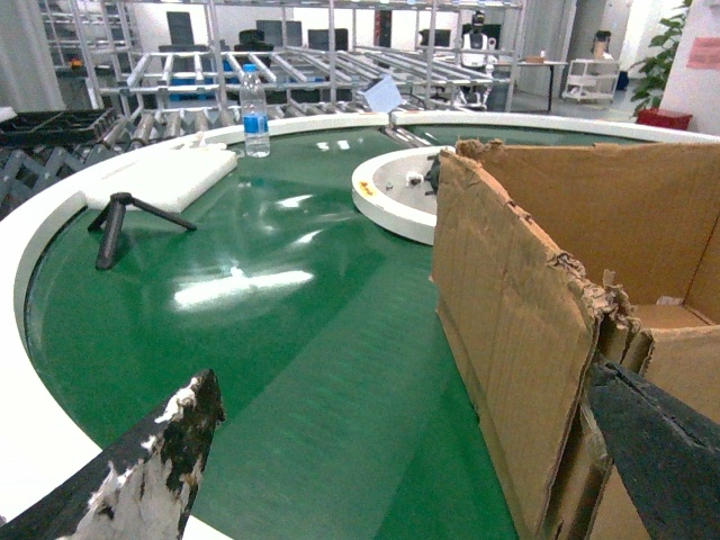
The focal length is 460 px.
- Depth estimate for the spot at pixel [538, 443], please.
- 24.7 cm
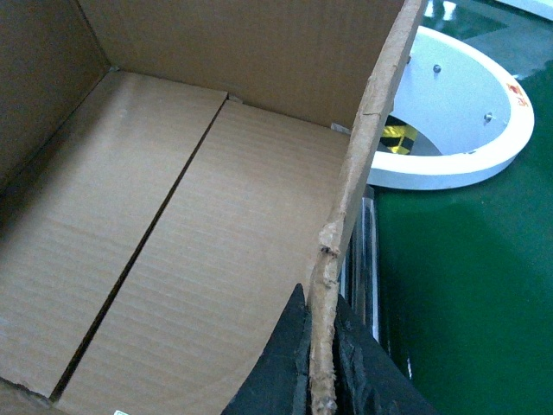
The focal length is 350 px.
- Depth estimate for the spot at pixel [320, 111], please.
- 32.3 cm
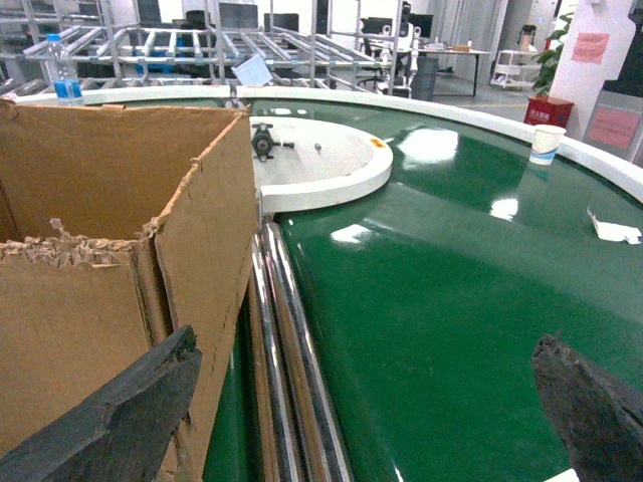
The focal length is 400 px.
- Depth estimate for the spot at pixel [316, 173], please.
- 113.1 cm
